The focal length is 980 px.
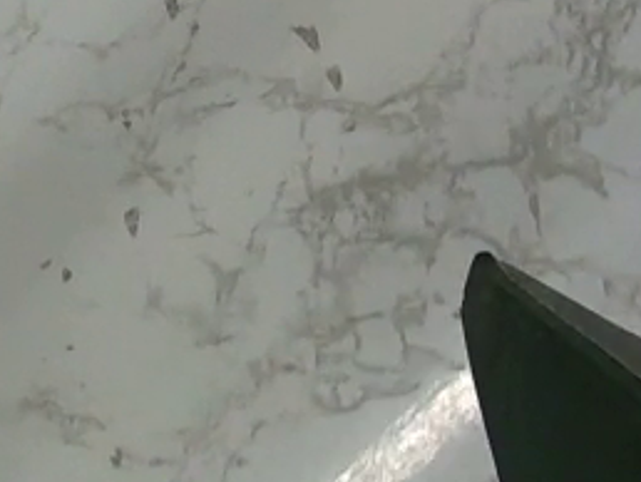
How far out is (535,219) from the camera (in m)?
0.293

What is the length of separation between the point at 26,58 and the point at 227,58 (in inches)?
3.91

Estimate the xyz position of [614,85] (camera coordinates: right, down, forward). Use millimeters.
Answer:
(85, -46, 291)

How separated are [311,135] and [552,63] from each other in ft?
0.263

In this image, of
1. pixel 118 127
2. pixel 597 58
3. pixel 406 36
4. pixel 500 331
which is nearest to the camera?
pixel 500 331

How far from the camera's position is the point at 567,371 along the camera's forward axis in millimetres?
114

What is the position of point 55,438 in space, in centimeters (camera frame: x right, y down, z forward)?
(-9.4, 7.0, 34.4)

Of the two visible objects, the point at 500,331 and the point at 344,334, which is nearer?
the point at 500,331

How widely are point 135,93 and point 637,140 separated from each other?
0.590ft

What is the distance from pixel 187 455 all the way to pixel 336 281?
0.075m

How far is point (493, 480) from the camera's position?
0.923ft

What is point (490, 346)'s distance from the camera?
5.63 inches

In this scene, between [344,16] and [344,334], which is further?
[344,16]

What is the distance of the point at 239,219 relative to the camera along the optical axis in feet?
1.091

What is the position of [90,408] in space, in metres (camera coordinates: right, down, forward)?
(-0.081, 0.059, 0.340)

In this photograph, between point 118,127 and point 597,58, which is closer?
point 597,58

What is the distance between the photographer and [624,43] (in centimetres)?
29.3

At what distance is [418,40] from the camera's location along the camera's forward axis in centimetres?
32.0

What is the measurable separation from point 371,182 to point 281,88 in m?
0.050

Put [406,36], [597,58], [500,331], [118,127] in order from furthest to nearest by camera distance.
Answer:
[118,127] → [406,36] → [597,58] → [500,331]

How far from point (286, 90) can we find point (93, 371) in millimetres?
120

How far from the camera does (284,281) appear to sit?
1.052 feet

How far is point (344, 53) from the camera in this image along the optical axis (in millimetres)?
330
